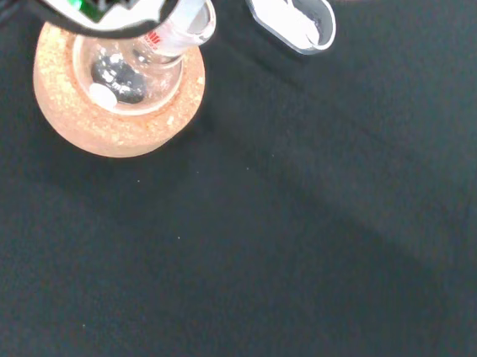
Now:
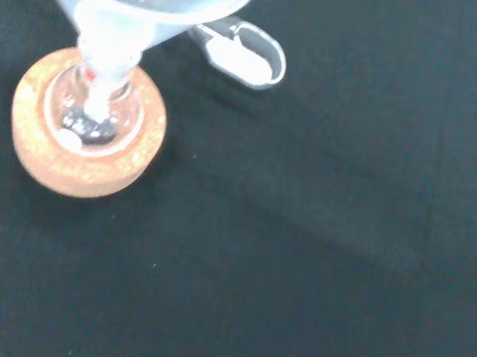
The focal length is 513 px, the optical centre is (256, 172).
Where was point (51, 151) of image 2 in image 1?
[78, 105]
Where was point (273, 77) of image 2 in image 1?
[321, 42]
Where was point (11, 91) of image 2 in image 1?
[36, 31]
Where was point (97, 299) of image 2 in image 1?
[115, 270]
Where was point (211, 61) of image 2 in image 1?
[255, 17]
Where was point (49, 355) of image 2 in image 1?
[59, 327]
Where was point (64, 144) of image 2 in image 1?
[93, 98]
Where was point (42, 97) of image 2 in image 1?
[71, 40]
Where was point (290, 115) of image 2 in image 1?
[334, 86]
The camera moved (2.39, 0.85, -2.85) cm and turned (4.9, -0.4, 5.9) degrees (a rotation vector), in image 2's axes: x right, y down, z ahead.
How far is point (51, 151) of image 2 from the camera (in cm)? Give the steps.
In image 1: (78, 105)
Lens distortion: small
With the camera's turn undone = (78, 105) rotated by (-4.9, 0.4, -5.9) degrees = (79, 168)
Parallax in x = 79 - 51 = 28 px
Pixels from centre = 79 - 256 = -177 px
Depth = (focal length × move right - pixels from centre × move ahead) / parallax = (513 × 2.39 - (-177) × (-2.85)) / 28 = (1226.07 - 504.45) / 28 = 721.62 / 28 = 25.8 cm
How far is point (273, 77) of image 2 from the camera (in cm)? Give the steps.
In image 1: (321, 42)
Lens distortion: small
With the camera's turn undone = (321, 42) rotated by (-4.9, 0.4, -5.9) degrees = (312, 82)
Parallax in x = 312 - 273 = 39 px
Pixels from centre = 312 - 256 = 56 px
Depth = (focal length × move right - pixels from centre × move ahead) / parallax = (513 × 2.39 - 56 × (-2.85)) / 39 = (1226.07 - (-159.6)) / 39 = 1385.67 / 39 = 35.5 cm
